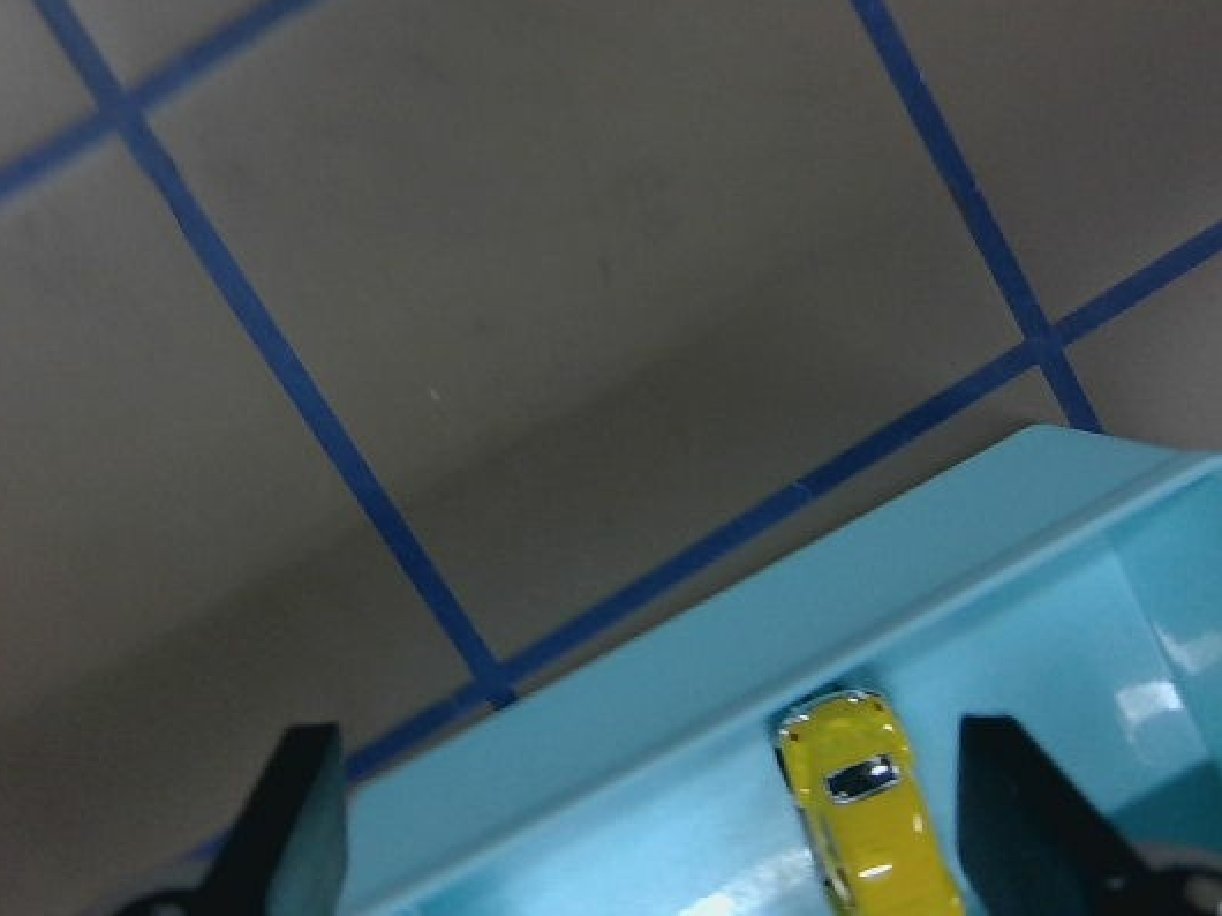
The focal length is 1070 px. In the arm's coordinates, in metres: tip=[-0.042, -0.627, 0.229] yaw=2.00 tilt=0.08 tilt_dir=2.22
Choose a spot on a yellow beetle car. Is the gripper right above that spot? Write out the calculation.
Yellow beetle car: at (845, 748)
Where the gripper would land: (550, 463)
Offset right in the image ≈ 0.099 m
Offset up in the image ≈ -0.100 m
Image right, in the arm's axes = (cos(yaw), sin(yaw)) = (cos(2.00), sin(2.00)) = (-0.416, 0.909)
Image up, in the arm's axes = (-sin(yaw), cos(yaw)) = (-0.909, -0.416)
Move = offset right · image right + offset up · image up = 0.099 · (-0.416, 0.909) + (-0.100) · (-0.909, -0.416) = (0.050, 0.132) m
Target = tip + move = (-0.042, -0.627) + (0.050, 0.132) = (0.008, -0.495) m
Length of the move = √(0.050² + 0.132²) = 0.141 m
Lined up (within 0.02 m)? 0.141 ≥ 0.02, so no
